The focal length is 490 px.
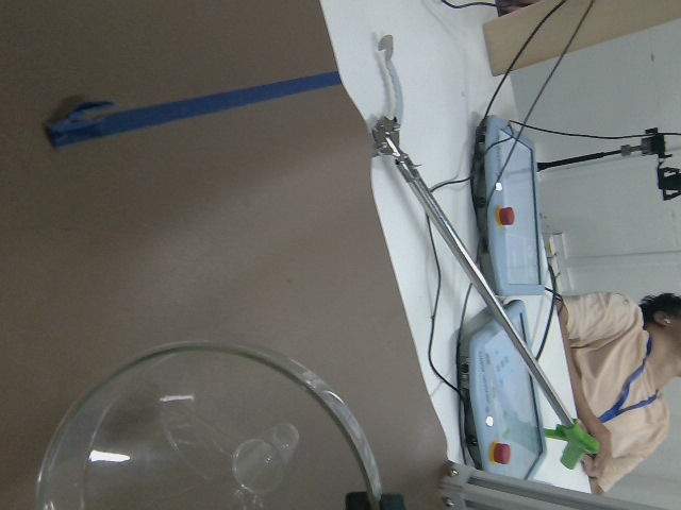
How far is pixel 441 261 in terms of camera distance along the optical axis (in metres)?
0.702

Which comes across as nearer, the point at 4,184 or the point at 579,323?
the point at 4,184

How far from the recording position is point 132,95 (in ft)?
0.824

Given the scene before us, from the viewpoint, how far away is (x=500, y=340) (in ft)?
2.532

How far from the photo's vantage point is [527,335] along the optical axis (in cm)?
87.5

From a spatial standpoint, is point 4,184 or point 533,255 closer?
point 4,184

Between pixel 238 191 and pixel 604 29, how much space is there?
2.459ft

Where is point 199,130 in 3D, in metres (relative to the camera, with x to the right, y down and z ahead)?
(-0.080, -0.072, 0.281)

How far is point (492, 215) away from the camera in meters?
0.781

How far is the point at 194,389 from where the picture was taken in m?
0.226

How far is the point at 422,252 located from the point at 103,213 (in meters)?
0.485

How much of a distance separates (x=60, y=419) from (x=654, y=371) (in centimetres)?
157.2

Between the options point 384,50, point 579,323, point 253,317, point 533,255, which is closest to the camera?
point 253,317

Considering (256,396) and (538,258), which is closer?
(256,396)

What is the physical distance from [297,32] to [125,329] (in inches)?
9.23

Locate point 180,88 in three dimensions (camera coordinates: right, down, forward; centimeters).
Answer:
(-8.8, -9.3, 27.3)

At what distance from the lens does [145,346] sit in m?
0.247

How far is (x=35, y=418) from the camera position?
207mm

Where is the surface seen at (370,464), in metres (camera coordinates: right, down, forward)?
(0.011, 0.073, 0.173)

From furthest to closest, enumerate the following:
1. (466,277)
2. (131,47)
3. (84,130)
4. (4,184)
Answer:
(466,277)
(131,47)
(84,130)
(4,184)

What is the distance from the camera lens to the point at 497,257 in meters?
0.778

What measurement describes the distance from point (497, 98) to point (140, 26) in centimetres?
77.4

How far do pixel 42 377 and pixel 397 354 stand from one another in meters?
0.269
